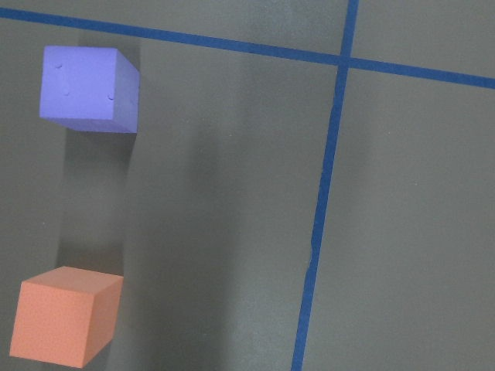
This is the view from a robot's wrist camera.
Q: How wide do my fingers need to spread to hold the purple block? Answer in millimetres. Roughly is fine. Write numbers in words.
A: eighty-one millimetres
